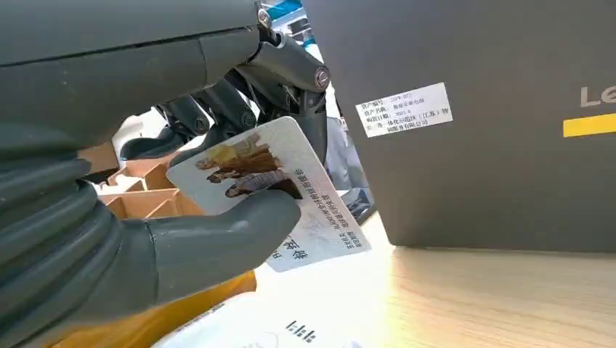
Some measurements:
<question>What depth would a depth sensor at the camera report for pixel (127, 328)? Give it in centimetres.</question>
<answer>21.6</answer>
